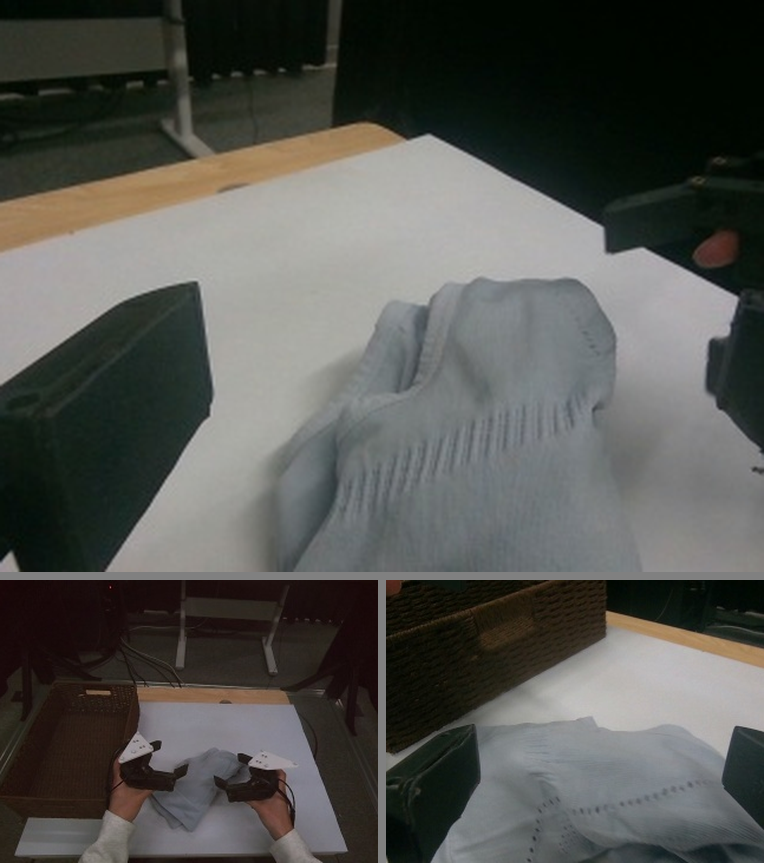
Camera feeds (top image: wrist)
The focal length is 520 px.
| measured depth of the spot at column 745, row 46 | 706 millimeters |
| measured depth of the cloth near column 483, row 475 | 177 millimeters |
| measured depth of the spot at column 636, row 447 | 305 millimeters |
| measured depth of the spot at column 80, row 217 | 435 millimeters |
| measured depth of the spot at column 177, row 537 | 233 millimeters |
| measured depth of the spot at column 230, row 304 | 354 millimeters |
